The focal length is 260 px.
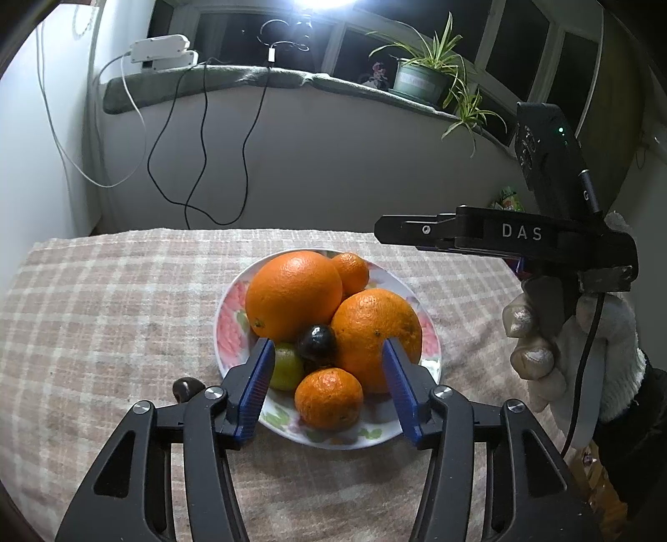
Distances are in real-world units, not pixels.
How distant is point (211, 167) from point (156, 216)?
6.97 inches

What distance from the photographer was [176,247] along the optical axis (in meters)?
0.25

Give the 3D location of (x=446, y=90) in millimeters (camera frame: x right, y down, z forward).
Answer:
(309, -489, 487)

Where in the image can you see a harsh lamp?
(316, 3)

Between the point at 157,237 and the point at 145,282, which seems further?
the point at 157,237

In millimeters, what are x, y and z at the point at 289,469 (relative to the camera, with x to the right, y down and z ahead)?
(-26, 126, 132)

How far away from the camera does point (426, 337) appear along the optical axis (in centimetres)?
20.5

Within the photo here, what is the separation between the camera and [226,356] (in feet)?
0.50

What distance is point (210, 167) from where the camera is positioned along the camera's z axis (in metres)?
0.45

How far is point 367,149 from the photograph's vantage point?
0.54 m

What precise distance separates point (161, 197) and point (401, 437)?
1.923 feet

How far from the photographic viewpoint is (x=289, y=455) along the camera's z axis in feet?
0.46

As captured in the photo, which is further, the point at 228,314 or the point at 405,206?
the point at 405,206

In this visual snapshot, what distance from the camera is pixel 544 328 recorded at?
0.11 m

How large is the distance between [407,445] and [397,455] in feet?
0.04

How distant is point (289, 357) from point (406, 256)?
9.41 inches

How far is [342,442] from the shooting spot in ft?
0.43

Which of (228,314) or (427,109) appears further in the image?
(427,109)
